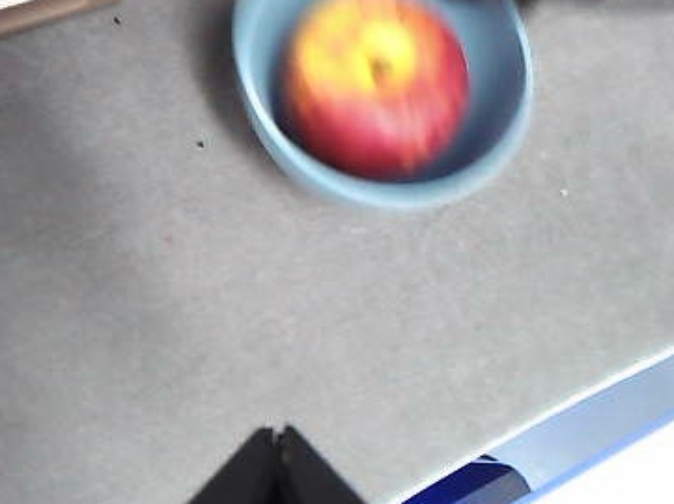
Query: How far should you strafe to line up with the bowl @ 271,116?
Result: Left: 3 mm
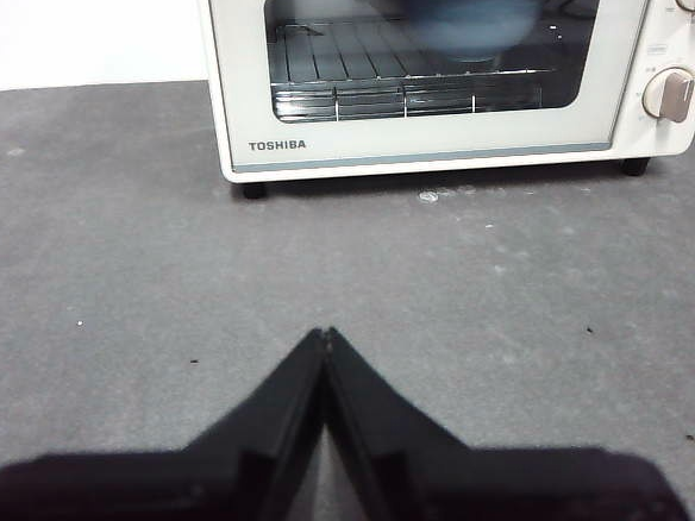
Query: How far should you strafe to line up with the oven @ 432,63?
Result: Right: 75 mm
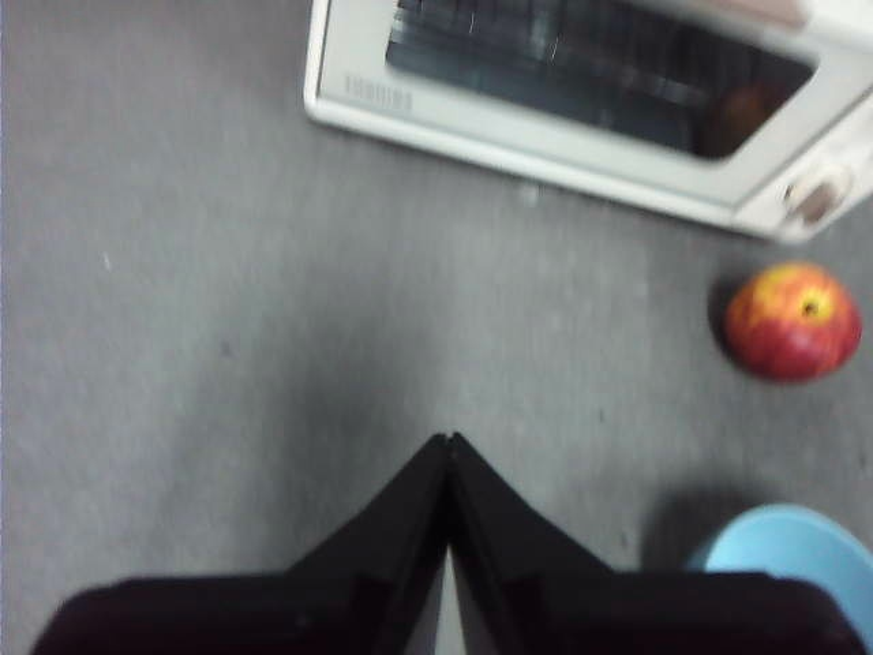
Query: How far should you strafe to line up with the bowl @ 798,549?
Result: Right: 183 mm
